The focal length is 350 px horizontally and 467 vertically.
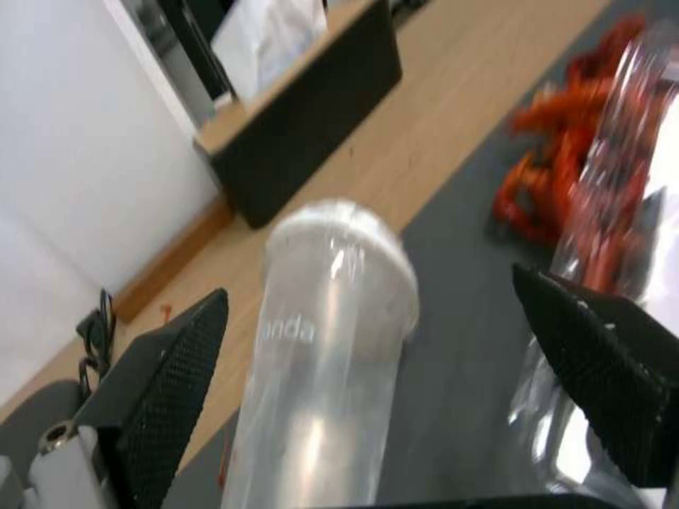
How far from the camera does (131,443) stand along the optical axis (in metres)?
0.069

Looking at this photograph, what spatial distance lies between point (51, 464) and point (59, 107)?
33.4 cm

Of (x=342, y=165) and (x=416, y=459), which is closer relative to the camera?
(x=416, y=459)

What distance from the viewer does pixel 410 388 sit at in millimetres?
203

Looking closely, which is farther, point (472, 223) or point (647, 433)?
point (472, 223)

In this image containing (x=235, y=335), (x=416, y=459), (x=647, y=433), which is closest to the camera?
(x=647, y=433)

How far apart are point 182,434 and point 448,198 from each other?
22.8cm

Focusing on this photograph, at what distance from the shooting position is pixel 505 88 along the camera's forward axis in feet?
0.978

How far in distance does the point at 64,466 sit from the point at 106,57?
0.332m

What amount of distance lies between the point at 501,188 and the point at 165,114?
0.314 meters

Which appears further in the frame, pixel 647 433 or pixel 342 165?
pixel 342 165

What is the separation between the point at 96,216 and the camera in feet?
1.138

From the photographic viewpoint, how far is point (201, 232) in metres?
0.398

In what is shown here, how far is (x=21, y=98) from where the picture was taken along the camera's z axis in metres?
0.286

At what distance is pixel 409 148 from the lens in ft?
1.050

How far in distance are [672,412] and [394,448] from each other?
0.143 metres

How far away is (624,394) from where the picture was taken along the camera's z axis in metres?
0.072

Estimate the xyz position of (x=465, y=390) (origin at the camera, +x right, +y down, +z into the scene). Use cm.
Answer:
(7.0, 5.5, 18.8)

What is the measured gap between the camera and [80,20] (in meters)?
0.285

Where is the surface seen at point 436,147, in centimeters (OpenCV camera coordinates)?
(8.7, -7.3, 30.2)

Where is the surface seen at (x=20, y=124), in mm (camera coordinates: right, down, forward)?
(-275, -86, 292)

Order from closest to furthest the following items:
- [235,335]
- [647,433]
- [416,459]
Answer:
1. [647,433]
2. [416,459]
3. [235,335]

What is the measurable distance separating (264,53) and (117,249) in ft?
0.733
